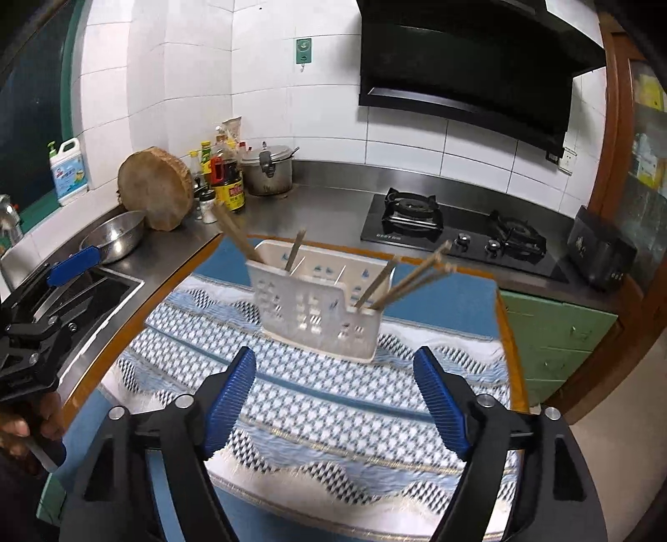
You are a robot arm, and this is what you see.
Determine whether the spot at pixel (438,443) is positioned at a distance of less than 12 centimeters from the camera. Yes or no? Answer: No.
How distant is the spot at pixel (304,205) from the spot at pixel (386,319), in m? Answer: 0.621 meters.
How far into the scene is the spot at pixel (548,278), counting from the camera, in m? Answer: 0.619 meters.
